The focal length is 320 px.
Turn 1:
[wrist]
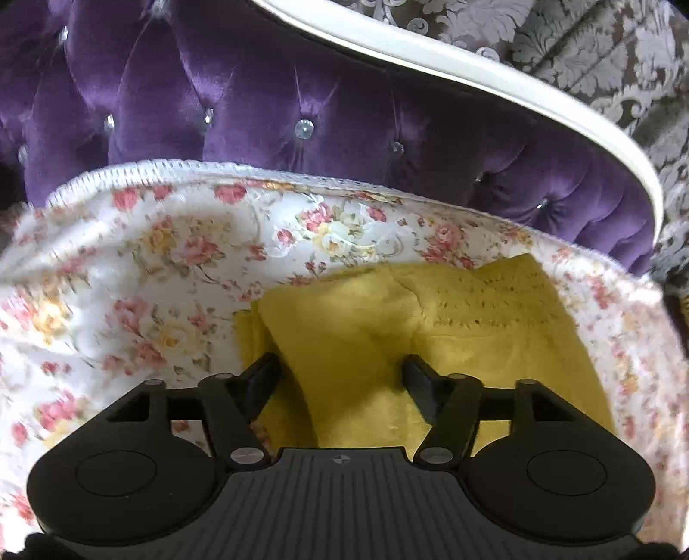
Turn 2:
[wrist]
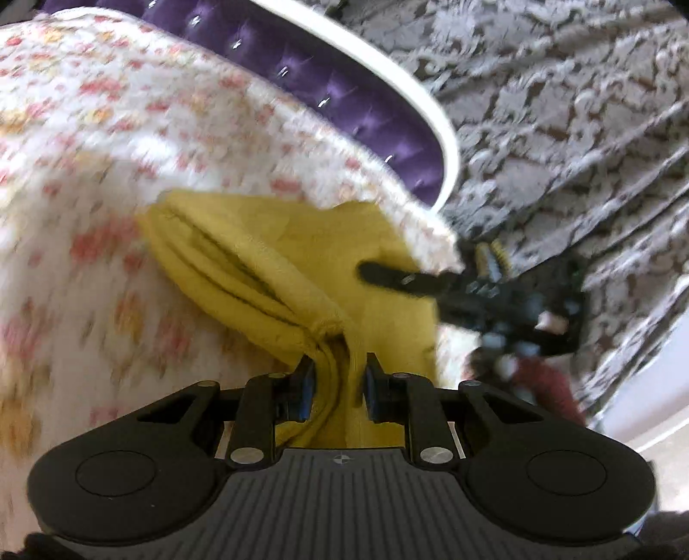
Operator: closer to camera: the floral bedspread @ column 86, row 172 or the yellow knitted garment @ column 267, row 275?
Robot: The yellow knitted garment.
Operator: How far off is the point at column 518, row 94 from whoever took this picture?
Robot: 20.2 inches.
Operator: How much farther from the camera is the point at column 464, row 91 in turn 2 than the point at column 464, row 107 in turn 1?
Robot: 11.7 inches.
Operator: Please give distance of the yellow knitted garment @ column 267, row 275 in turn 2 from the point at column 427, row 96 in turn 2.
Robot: 23.1 inches.
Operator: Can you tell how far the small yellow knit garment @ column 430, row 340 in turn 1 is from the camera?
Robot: 6.0 inches.
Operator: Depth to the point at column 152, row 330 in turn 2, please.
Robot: 6.2 inches.
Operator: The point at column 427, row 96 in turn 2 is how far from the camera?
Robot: 21.4 inches.
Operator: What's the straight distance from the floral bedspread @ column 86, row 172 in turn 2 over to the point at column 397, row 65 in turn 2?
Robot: 21.9 inches.
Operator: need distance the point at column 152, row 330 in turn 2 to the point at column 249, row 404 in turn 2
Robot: 4.4 inches.
